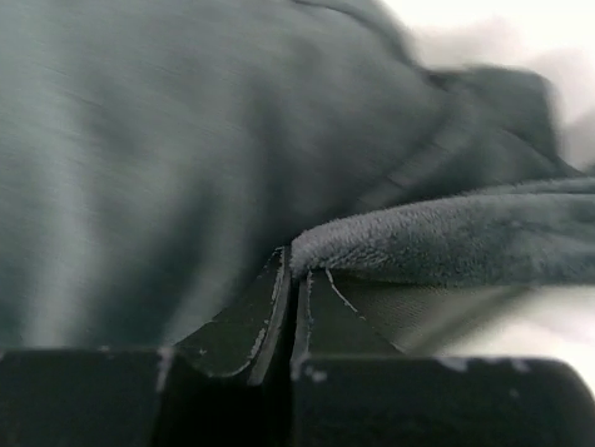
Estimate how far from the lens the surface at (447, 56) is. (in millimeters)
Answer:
265
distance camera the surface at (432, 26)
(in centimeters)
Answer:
26.3
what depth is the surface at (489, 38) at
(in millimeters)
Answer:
262
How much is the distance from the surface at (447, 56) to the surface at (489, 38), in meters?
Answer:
0.025
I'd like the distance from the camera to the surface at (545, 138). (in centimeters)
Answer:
20.8
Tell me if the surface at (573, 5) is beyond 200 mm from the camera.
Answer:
Yes
